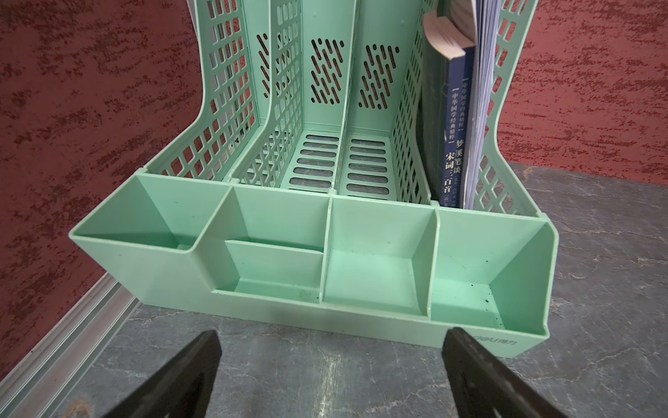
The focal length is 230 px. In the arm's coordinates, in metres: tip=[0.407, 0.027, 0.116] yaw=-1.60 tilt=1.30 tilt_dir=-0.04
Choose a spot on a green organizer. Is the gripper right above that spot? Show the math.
Green organizer: pixel (281, 110)
Going straight down, the gripper lands at: (324, 400)
Offset right in the image: about -0.065 m
Offset up in the image: about 0.264 m
Image right, in the arm's axes = (cos(yaw), sin(yaw)) = (cos(-1.60), sin(-1.60)) = (-0.029, -1.000)
Image up, in the arm's axes = (-sin(yaw), cos(yaw)) = (1.000, -0.029)
Move = offset right * image right + offset up * image up = -0.065 * (-0.029, -1.000) + 0.264 * (1.000, -0.029) = (0.266, 0.057) m
New position = tip + move = (0.407, 0.027) + (0.266, 0.057) = (0.673, 0.084) m
Length of the move = sqrt(0.266^2 + 0.057^2) = 0.272 m
Lined up (within 0.02 m)? 0.272 >= 0.02, so no
